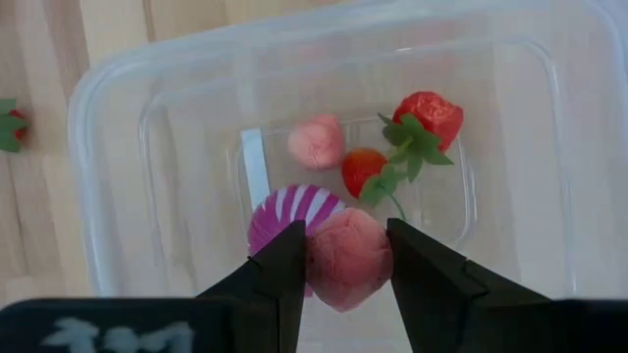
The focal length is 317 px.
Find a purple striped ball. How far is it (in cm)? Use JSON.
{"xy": [284, 213], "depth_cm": 14.3}
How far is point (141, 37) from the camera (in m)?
0.192
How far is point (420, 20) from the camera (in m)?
0.168
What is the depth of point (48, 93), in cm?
20.4
